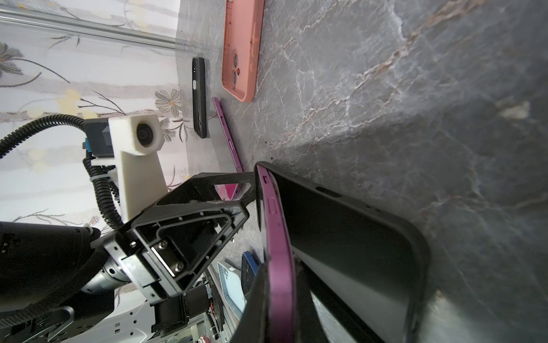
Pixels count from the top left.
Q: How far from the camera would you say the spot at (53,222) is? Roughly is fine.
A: 603 mm
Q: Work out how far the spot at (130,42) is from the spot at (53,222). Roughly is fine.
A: 608 mm
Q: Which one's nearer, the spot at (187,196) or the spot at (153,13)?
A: The spot at (187,196)
